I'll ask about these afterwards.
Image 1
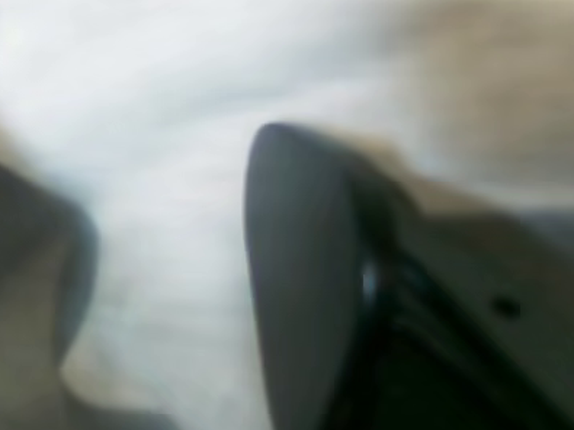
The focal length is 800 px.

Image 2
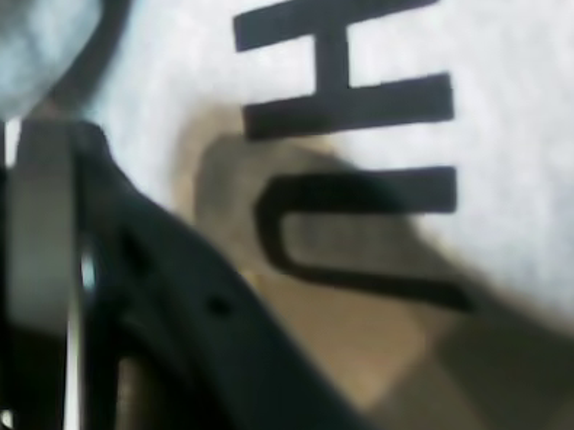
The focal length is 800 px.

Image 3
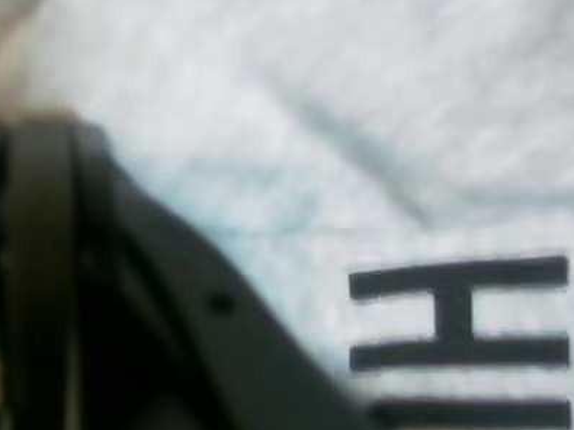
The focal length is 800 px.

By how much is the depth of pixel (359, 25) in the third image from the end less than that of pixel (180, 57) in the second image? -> 1.1 in.
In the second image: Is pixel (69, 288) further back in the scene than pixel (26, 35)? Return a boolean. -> False
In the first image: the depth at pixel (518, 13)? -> 4.5 in.
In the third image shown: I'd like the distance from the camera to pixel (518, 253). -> 6.0 in.
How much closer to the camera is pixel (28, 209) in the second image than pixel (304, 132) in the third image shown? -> 2.0 in.
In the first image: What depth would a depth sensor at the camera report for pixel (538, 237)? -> 4.6 in.
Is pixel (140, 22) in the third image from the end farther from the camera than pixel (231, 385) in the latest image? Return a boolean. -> True
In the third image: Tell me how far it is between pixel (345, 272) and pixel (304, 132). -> 1.1 in.
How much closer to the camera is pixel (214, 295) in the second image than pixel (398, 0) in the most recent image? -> 2.1 in.
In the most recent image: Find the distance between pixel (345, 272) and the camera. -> 6.0 in.
